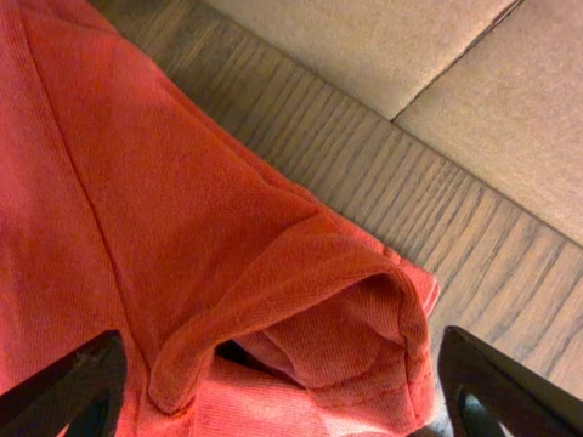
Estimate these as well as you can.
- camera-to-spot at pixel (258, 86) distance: 139 mm
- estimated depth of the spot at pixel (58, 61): 120 mm
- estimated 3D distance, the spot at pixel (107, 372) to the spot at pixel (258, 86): 101 mm
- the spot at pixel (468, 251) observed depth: 143 mm
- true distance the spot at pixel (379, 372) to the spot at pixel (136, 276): 75 mm
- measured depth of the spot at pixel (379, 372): 104 mm
